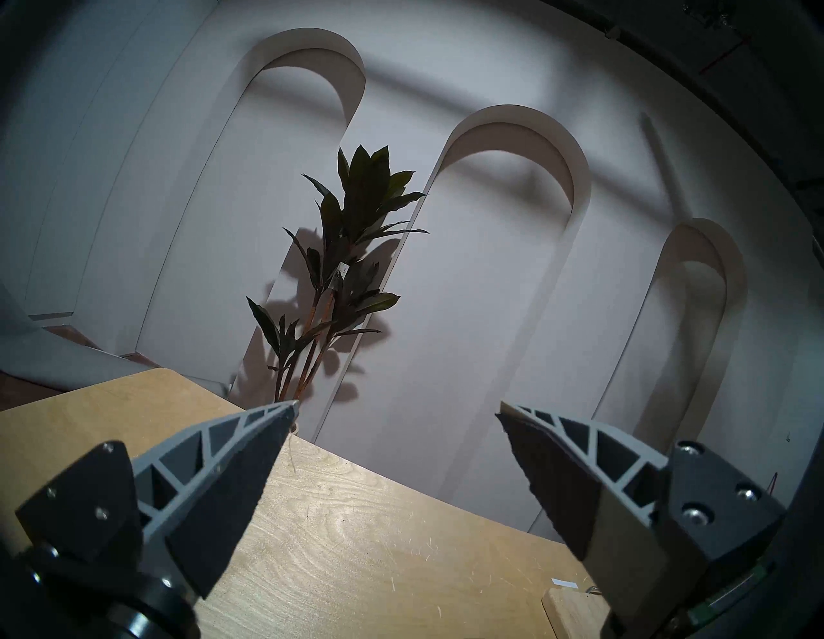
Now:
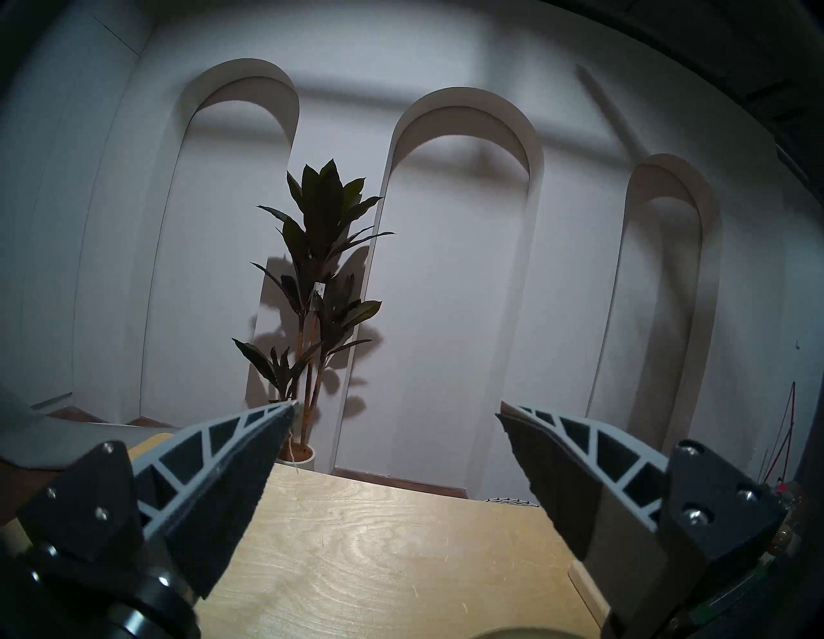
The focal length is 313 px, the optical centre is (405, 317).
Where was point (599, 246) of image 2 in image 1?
[624, 293]
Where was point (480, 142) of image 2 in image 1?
[532, 165]
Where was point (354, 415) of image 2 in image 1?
[345, 402]
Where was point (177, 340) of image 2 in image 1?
[190, 287]
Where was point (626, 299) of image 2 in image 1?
[638, 352]
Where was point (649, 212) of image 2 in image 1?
[679, 273]
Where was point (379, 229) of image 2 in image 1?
[414, 225]
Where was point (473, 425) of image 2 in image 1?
[459, 439]
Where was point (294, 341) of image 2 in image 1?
[306, 315]
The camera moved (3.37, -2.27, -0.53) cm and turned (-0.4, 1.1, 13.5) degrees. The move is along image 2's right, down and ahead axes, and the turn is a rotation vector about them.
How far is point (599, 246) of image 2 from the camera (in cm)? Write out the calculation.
Same point in image 1: (624, 293)
Lens distortion: too large to triangulate
Estimated depth ≈ 156.4 cm
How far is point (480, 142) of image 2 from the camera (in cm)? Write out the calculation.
Same point in image 1: (532, 165)
Lens distortion: small
Corrected for the turn = (532, 165) rotated by (0.4, -1.1, -13.5) degrees = (487, 139)
Disparity in x = 487 − 480 = 7 px, too small to triangulate
Estimated depth ≈ 171.7 cm
